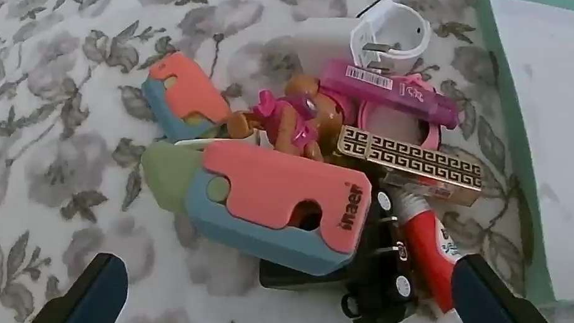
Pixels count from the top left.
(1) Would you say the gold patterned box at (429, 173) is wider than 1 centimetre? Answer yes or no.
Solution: Yes
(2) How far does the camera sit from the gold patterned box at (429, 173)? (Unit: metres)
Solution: 0.183 metres.
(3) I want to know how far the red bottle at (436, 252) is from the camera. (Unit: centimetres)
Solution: Around 17.2 centimetres.
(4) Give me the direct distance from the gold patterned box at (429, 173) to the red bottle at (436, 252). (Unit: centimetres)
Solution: Roughly 4.0 centimetres.
